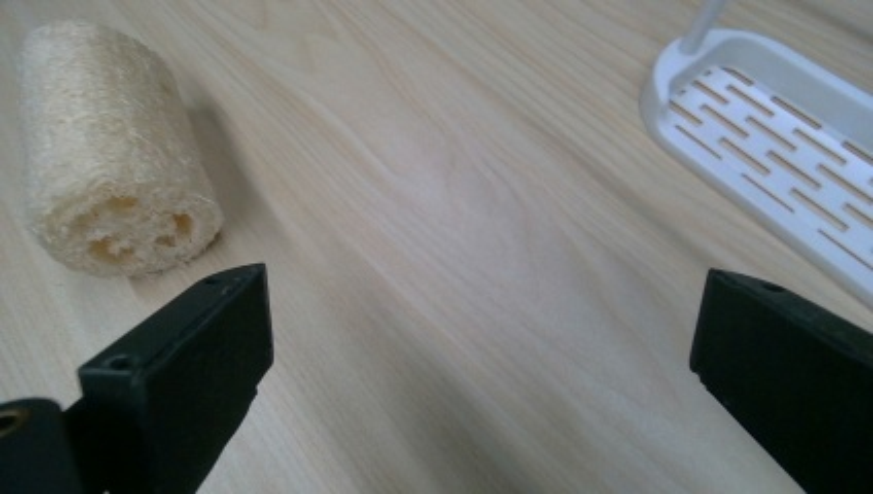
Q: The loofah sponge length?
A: Roughly 8.6 centimeters
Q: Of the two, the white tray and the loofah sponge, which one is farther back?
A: The white tray
